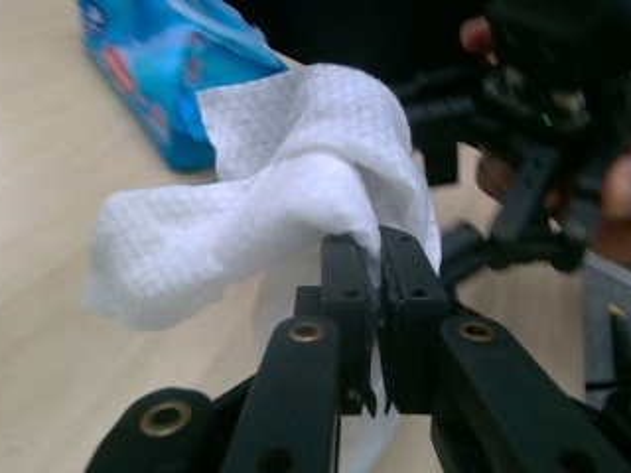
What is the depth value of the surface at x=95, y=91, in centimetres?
Depth: 33.7cm.

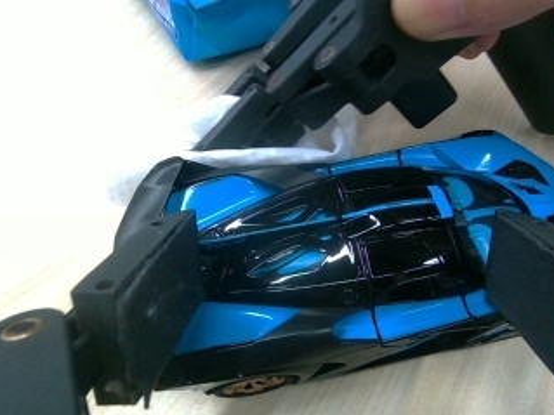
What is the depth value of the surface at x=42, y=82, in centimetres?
Depth: 20.4cm.

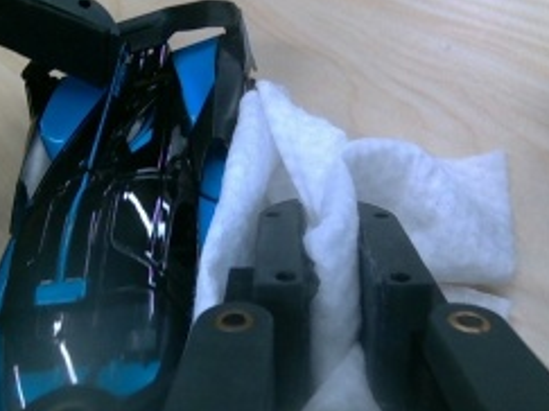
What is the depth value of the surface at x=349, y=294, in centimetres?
Depth: 8.1cm.

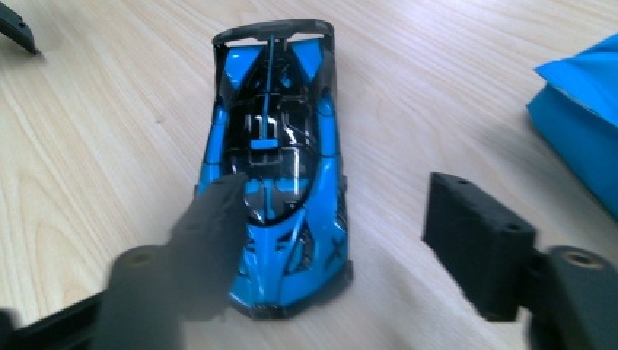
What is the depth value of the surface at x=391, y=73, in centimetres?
Depth: 19.6cm.

